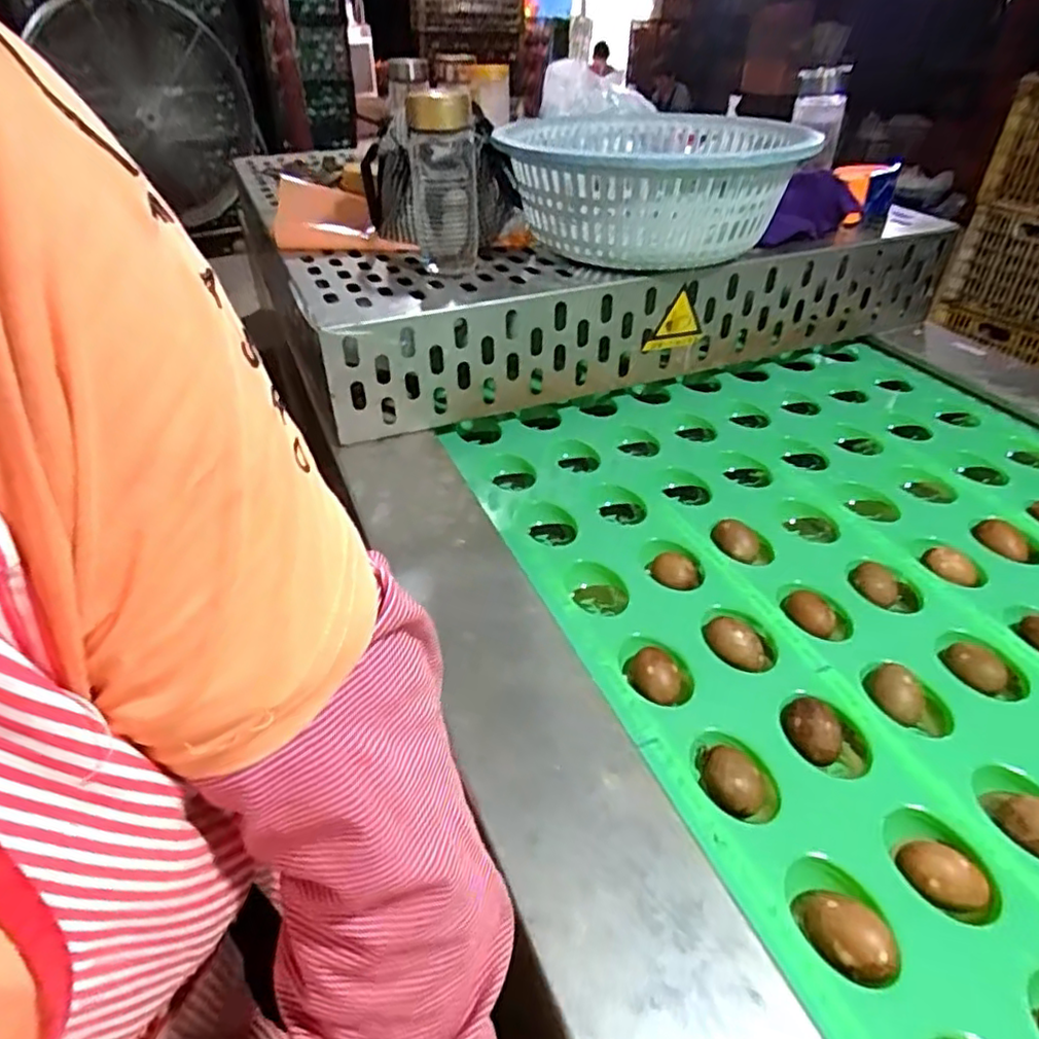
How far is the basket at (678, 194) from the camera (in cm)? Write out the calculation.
Edges: (492, 141), (824, 141)
Real span ≈ 41.6 cm
Span in pixels = 824 − 492 = 332 px
Focal length ≈ 670 px
Depth = focal length × real span ÷ span in pixels = 670 × 41.6 ÷ 332 = 84.0 cm
